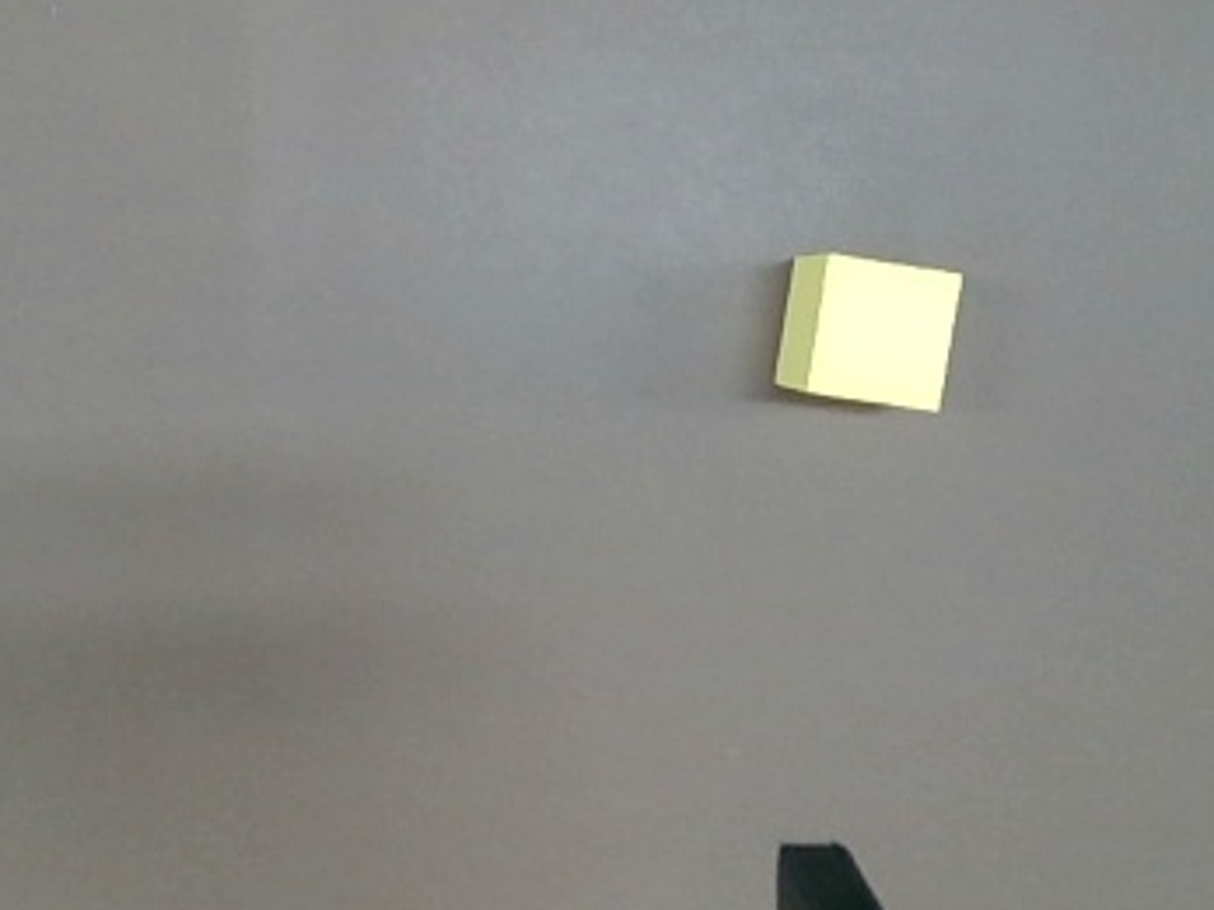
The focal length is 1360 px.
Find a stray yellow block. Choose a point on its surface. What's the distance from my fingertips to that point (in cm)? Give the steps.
Where the fingertips would meet: at (381, 873), depth ≈ 16.4 cm
Stray yellow block: at (869, 323), depth ≈ 59.0 cm
Forward = object depth - fingertip depth = 59.0 - 16.4 = 42.6 cm
Right of the fingertips ≈ 18.5 cm
Down from the fingertips ≈ -8.4 cm
Distance = √(forward² + right² + down²) = √(42.6² + 18.5² + (-8.4)²) = 47.2 cm
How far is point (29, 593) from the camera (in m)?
0.65
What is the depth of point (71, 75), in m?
0.63
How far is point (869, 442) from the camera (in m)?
0.66
